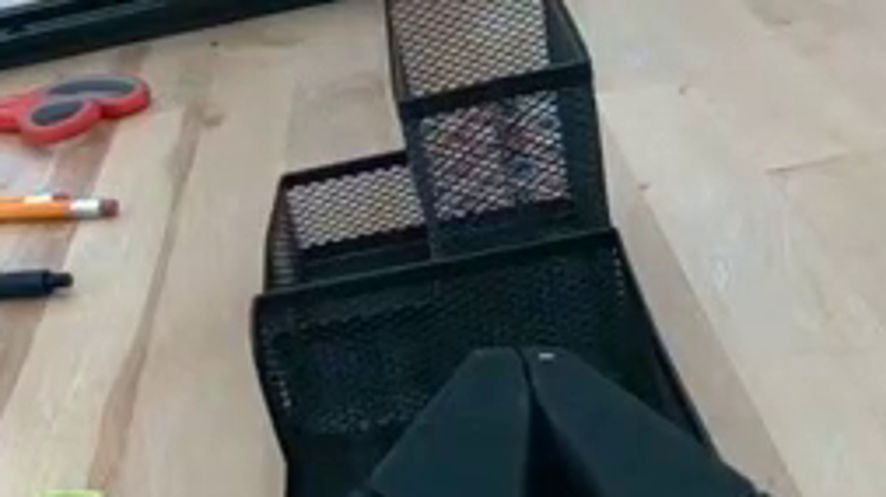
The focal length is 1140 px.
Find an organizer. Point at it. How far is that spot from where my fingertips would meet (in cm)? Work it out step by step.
Where the fingertips would meet: pixel (513, 394), depth ≈ 10.9 cm
Organizer: pixel (488, 50), depth ≈ 32.8 cm
Forward = object depth − fingertip depth = 32.8 − 10.9 = 21.9 cm
Right of the fingertips ≈ 1.4 cm
Down from the fingertips ≈ -6.2 cm
Distance = √(forward² + right² + down²) = √(21.9² + 1.4² + (-6.2)²) = 22.8 cm
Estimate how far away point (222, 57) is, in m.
0.65
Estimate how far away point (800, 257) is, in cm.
37.2
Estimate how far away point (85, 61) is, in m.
0.69
